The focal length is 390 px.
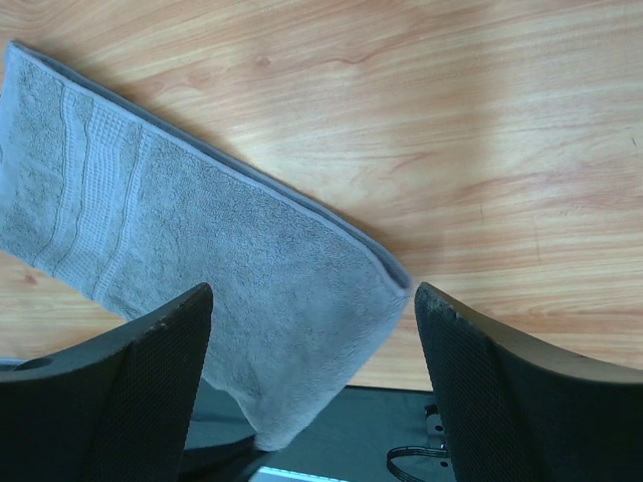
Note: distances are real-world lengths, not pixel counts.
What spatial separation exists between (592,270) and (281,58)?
0.744 feet

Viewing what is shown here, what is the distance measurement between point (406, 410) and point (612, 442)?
11.33 inches

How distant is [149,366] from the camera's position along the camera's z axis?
0.302ft

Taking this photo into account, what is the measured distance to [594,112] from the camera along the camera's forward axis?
7.79 inches

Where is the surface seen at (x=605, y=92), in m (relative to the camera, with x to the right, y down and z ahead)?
(0.145, -0.074, 0.193)

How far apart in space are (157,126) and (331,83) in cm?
12.7

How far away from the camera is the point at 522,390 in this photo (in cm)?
7.2

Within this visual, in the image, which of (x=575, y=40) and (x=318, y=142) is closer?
(x=575, y=40)

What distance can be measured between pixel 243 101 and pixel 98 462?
22.9 cm

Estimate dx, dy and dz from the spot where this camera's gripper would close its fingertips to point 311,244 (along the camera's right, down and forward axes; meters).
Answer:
(-0.002, -0.017, 0.117)

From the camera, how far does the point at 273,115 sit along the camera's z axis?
25.6 cm

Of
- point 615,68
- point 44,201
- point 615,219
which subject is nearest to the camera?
point 615,68

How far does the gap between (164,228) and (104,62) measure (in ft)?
0.420

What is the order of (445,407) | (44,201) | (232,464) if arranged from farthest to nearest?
1. (44,201)
2. (232,464)
3. (445,407)

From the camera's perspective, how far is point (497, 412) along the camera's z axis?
82mm

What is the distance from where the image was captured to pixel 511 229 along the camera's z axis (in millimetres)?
235

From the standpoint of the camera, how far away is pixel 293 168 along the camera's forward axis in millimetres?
266

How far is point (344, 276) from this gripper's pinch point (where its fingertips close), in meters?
0.117

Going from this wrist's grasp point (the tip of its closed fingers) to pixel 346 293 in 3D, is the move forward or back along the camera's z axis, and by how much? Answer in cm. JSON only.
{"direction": "forward", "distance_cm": 11.9}

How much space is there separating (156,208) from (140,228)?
2.7cm

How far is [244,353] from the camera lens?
0.321 meters

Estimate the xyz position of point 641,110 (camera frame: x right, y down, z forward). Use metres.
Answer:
(0.161, -0.064, 0.191)

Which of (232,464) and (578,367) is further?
(232,464)

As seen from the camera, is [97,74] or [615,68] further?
[97,74]

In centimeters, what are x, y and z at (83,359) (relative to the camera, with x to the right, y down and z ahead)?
(-4.7, 2.4, 7.7)

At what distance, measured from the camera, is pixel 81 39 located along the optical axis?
28.0 cm

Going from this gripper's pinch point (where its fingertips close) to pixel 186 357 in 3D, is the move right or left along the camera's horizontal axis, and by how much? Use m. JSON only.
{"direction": "left", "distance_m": 0.039}
